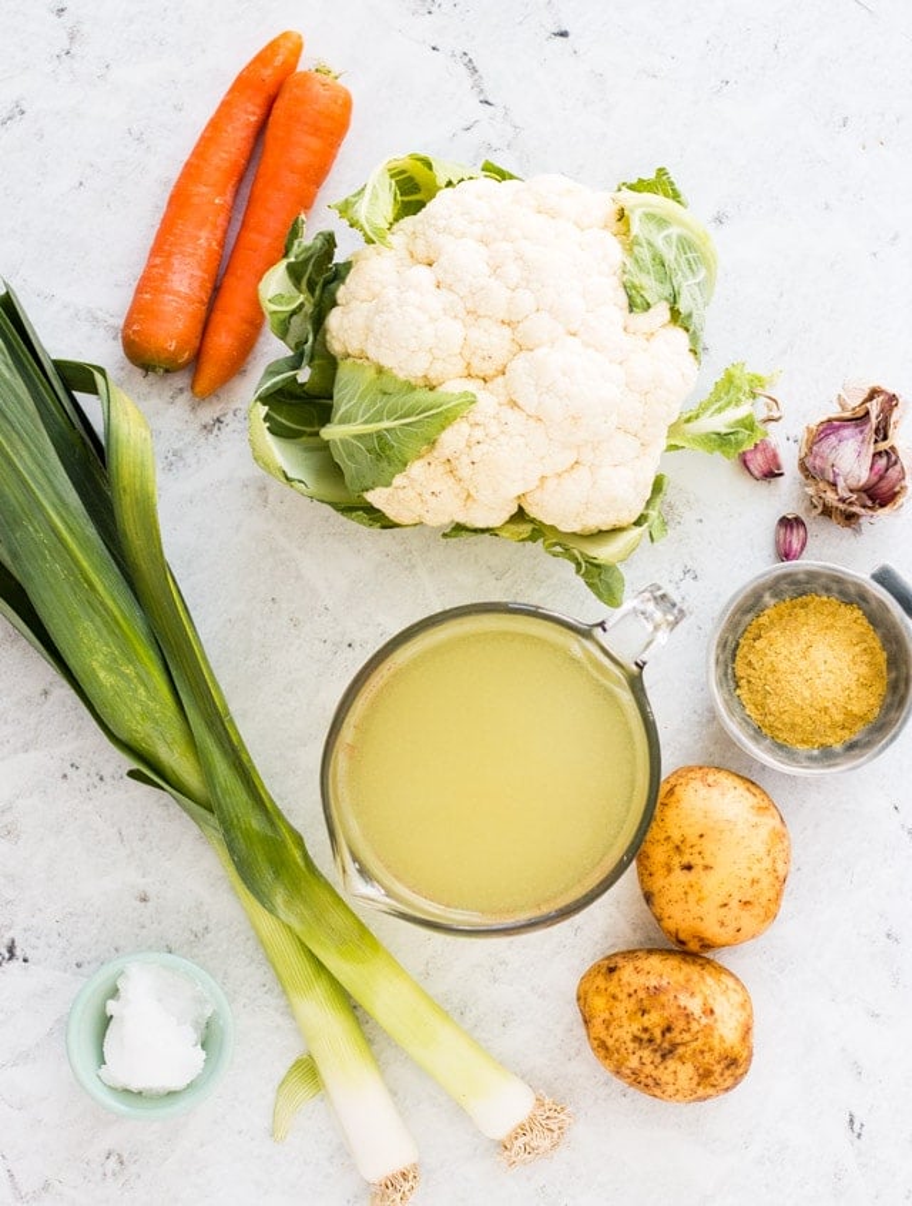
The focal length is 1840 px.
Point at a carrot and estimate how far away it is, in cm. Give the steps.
Location: (201, 218)
Opposite edges: (141, 367), (287, 30)
Size in pixels = √((287 - 141)² + (367 - 30)²) = 367 px
Physical size ≈ 17.4 cm
Distance = focal length · physical size / size in pixels = 1840 · 17.4 / 367 = 87.2 cm
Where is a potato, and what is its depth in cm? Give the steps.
Location: (713, 858)
Opposite edges: (711, 950), (716, 767)
Size in pixels = √((716 - 711)² + (950 - 767)²) = 183 px
Physical size ≈ 8.2 cm
Distance = focal length · physical size / size in pixels = 1840 · 8.2 / 183 = 82.4 cm
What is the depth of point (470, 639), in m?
0.809
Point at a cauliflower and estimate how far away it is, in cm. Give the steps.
Location: (499, 361)
Opposite edges: (277, 361), (764, 378)
Size in pixels = √((764 - 277)² + (378 - 361)²) = 487 px
Physical size ≈ 21.3 cm
Distance = focal length · physical size / size in pixels = 1840 · 21.3 / 487 = 80.5 cm
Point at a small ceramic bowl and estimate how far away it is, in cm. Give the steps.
Location: (97, 1025)
Opposite edges: (67, 1028), (230, 1054)
Size in pixels = √((230 - 67)² + (1054 - 1028)²) = 165 px
Physical size ≈ 7.5 cm
Distance = focal length · physical size / size in pixels = 1840 · 7.5 / 165 = 83.6 cm
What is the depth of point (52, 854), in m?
0.876
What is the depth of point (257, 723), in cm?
88.3
